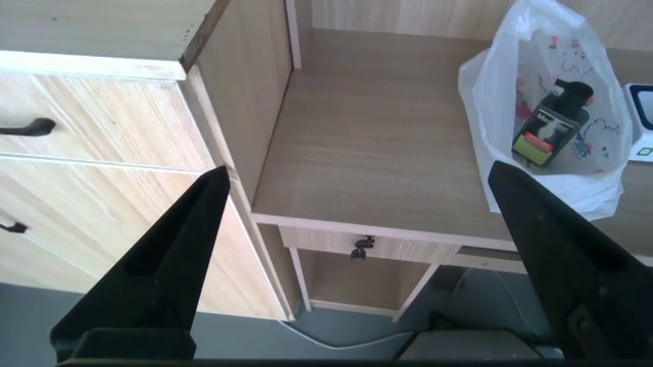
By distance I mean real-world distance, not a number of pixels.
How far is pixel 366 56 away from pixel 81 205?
544 mm

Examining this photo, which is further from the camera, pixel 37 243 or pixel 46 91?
pixel 37 243

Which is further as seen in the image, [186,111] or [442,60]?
[442,60]

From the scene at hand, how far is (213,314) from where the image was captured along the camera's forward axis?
1059 mm

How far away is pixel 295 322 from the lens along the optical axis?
1.043 meters

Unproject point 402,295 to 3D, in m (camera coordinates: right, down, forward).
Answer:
(0.204, 0.270, 0.888)

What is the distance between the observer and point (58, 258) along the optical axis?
743mm

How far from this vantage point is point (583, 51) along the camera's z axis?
0.477 m

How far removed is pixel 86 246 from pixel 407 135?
61.3cm

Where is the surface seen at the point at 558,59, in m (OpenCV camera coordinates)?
(0.367, -0.206, 0.529)

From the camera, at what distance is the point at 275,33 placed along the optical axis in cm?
51.1

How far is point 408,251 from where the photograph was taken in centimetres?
54.0

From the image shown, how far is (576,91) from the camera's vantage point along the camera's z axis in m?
0.423

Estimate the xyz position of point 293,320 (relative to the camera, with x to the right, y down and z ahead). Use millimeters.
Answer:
(-90, 386, 1023)

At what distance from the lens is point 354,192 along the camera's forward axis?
49.0 cm

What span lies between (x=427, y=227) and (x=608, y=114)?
263 mm

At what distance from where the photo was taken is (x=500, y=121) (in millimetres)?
480

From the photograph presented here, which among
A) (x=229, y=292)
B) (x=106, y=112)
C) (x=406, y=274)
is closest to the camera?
(x=106, y=112)

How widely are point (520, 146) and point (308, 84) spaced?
0.364 meters

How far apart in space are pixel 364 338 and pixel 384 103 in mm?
726

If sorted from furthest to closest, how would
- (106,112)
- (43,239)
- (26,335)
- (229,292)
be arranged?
(26,335)
(229,292)
(43,239)
(106,112)

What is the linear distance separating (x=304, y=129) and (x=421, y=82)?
0.797ft

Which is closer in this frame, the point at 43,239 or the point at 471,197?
the point at 471,197
